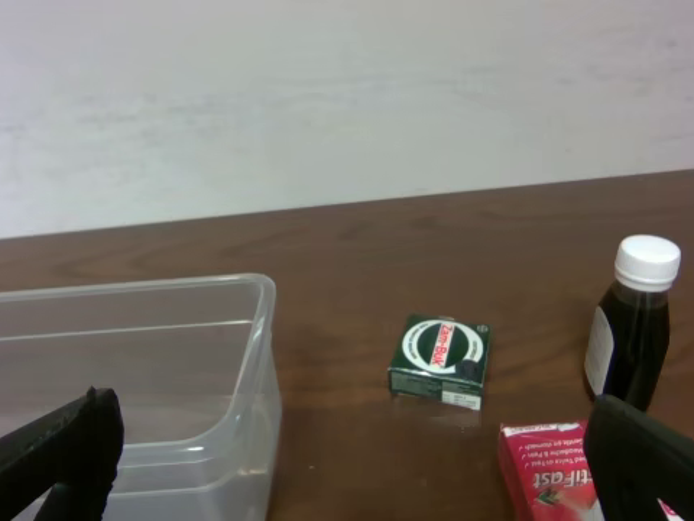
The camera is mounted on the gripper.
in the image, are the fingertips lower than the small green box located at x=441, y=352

yes

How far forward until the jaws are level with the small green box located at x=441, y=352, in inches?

7.7

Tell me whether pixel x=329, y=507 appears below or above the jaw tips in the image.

below

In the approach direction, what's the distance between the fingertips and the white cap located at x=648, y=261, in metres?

0.154

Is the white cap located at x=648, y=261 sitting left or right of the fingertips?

right

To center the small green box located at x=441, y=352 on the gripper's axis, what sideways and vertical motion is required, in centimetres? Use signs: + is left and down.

(-6.0, 12.2)

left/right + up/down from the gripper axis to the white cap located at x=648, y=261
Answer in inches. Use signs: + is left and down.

(-6.1, 1.3)

